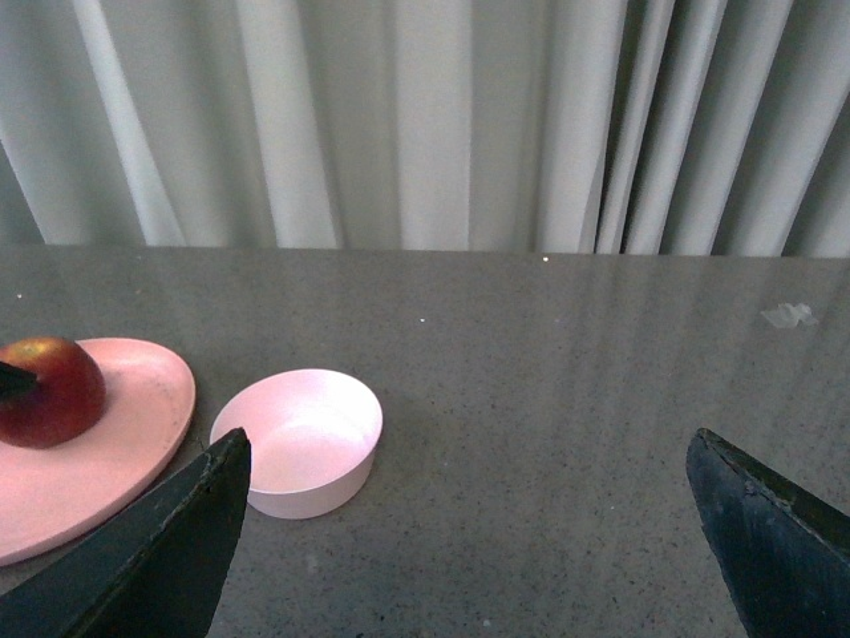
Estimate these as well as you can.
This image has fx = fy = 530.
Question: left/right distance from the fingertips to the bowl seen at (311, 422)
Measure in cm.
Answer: left: 10.4 centimeters

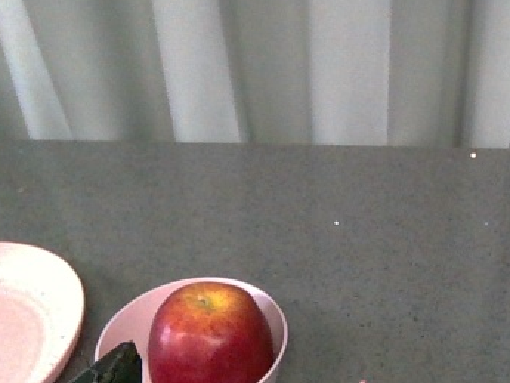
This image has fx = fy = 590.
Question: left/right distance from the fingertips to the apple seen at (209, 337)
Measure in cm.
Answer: left: 8.4 centimeters

